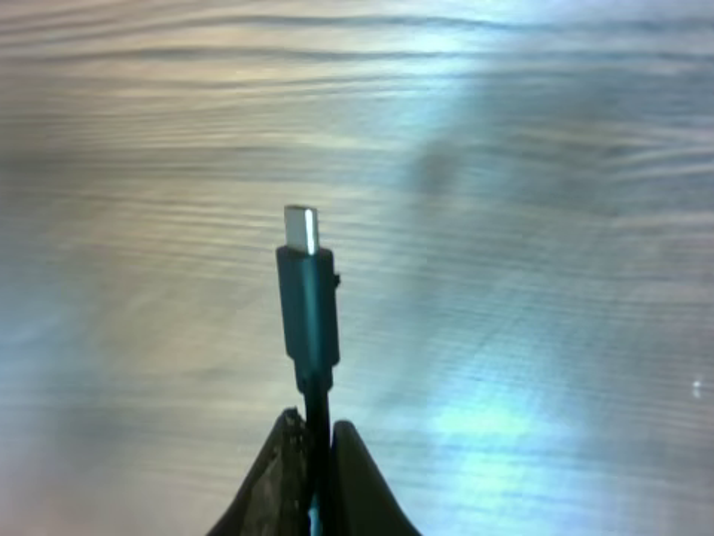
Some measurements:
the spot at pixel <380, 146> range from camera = 149 millimetres.
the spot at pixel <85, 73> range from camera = 170 millimetres.
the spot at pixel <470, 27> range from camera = 132 millimetres.
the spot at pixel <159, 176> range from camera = 175 millimetres.
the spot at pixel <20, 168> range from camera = 194 millimetres.
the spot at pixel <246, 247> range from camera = 174 millimetres.
